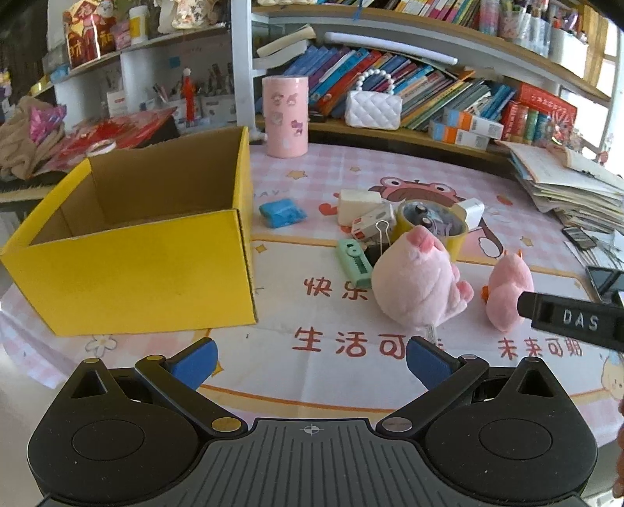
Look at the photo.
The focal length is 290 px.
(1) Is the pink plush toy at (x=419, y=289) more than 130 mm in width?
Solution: no
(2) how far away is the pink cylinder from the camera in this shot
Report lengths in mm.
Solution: 454 mm
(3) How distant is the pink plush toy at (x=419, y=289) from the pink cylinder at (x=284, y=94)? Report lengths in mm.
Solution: 430 mm
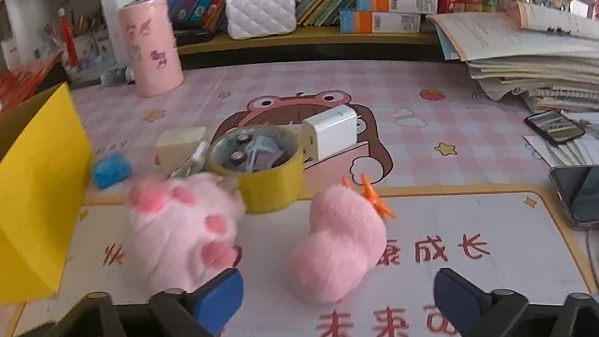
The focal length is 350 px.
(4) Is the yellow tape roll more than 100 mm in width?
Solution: no
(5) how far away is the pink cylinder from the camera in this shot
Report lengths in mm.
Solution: 444 mm
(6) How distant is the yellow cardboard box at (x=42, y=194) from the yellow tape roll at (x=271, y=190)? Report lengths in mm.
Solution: 225 mm
